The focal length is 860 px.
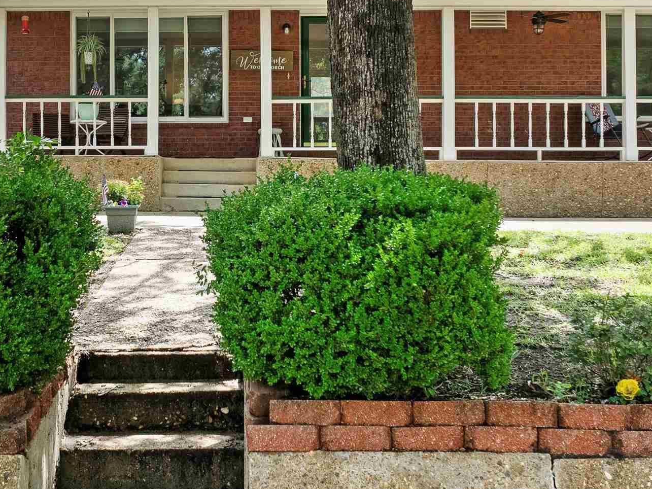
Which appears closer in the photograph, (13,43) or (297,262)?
(297,262)

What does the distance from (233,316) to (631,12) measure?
12376mm

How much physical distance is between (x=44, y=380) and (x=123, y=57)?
1200cm

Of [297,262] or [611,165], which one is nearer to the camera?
[297,262]

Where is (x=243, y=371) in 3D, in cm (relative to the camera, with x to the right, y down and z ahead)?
(-31, 46, 314)

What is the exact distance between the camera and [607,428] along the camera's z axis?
10.4 ft

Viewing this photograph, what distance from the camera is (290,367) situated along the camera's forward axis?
2.94m

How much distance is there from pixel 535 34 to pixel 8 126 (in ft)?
28.8

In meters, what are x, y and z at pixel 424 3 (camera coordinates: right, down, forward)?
(1.45, -3.66, 13.15)

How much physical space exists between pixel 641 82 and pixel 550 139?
7.77ft

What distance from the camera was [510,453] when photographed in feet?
10.1

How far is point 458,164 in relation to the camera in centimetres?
1186

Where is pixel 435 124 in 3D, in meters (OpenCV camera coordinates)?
(1.73, -1.98, 14.30)

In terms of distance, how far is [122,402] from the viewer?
386 cm

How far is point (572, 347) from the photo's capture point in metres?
3.74

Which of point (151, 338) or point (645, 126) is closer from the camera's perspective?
point (151, 338)

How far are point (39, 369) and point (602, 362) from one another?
7.00 feet

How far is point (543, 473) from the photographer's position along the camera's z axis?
311 cm

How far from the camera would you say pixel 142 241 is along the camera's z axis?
8214mm

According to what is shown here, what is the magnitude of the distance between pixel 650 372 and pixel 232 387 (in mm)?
1728

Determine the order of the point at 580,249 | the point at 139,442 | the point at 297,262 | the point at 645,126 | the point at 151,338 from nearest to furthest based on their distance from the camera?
the point at 297,262, the point at 139,442, the point at 151,338, the point at 580,249, the point at 645,126

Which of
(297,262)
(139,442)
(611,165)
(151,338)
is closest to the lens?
(297,262)

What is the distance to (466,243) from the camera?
2971 mm
